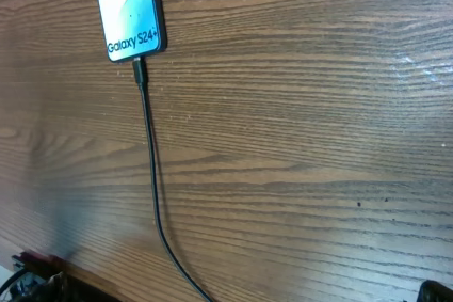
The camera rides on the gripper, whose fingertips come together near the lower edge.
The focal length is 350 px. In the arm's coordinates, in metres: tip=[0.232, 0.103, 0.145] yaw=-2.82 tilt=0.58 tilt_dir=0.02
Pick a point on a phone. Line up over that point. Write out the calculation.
Phone: pixel (130, 5)
Going straight down, the gripper lands at: (378, 171)
Error right in the picture ≈ -0.216 m
Error up in the picture ≈ 0.116 m
Picture right, in the arm's axes = (cos(yaw), sin(yaw)) = (cos(-2.82), sin(-2.82)) = (-0.949, -0.316)
Picture up, in the arm's axes = (-sin(yaw), cos(yaw)) = (0.316, -0.949)
Move = error right × picture right + error up × picture up = -0.216 × (-0.949, -0.316) + 0.116 × (0.316, -0.949) = (0.242, -0.042) m
New position = tip + move = (0.232, 0.103) + (0.242, -0.042) = (0.474, 0.061) m
Length of the move = √(0.242² + (-0.042)²) = 0.246 m
Lined up before moving (within 0.02 m)? 0.246 ≥ 0.02, so no
